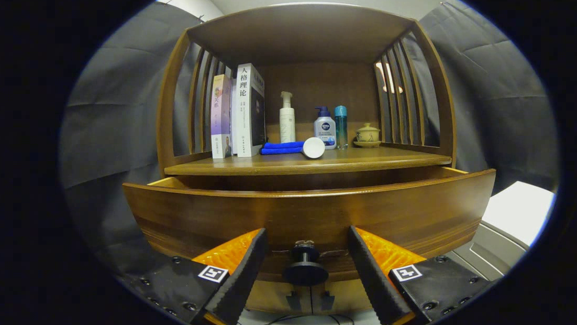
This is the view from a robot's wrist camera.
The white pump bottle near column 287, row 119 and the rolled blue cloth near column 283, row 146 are 10.3 centimetres apart.
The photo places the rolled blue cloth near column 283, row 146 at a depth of 42.1 centimetres.
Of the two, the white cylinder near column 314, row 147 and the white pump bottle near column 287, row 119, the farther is the white pump bottle.
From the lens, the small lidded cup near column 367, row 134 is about 45.8 centimetres away.
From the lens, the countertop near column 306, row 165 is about 24.3 centimetres away.
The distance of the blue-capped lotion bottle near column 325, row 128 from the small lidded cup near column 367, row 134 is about 13.0 centimetres.
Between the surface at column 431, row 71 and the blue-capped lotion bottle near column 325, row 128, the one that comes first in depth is the surface at column 431, row 71.
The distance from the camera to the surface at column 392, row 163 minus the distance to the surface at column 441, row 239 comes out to 9.7 centimetres.
